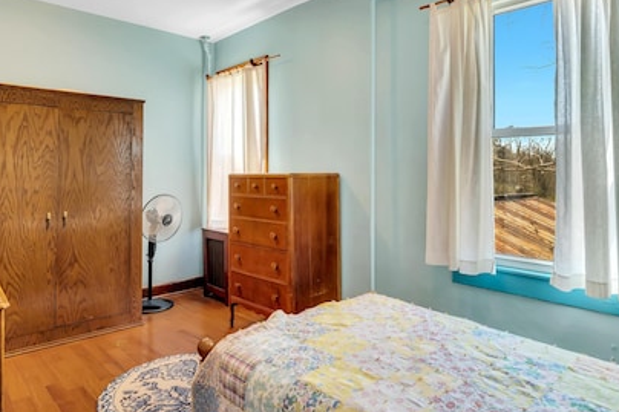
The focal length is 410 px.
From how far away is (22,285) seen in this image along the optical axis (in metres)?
3.12

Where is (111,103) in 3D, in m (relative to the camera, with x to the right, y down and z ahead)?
(-1.66, -0.87, 3.40)

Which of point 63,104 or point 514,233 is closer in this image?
point 514,233

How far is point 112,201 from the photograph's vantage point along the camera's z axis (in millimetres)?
3482

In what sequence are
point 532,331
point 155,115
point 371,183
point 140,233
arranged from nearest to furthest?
point 532,331 → point 371,183 → point 140,233 → point 155,115

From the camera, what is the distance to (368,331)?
182 cm

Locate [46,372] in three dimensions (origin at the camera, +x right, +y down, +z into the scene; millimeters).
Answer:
(-1723, 1078, 2847)

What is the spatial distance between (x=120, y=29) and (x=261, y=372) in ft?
12.7

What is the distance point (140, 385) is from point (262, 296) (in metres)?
0.95

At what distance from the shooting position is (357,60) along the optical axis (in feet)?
10.2

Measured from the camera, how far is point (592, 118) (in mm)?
1929

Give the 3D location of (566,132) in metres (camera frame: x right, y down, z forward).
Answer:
(1.29, -0.38, 2.02)

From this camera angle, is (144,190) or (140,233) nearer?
(140,233)

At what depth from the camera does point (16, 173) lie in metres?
3.04

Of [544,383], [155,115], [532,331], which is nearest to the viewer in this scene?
[544,383]

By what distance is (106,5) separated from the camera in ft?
12.0

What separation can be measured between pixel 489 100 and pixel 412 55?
0.68 m

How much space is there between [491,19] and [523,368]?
1880 millimetres

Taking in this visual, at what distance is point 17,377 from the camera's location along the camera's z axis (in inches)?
110

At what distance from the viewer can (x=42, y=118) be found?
3104 millimetres

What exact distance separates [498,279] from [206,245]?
312 cm

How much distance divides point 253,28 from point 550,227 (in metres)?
3.25

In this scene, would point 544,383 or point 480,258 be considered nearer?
point 544,383
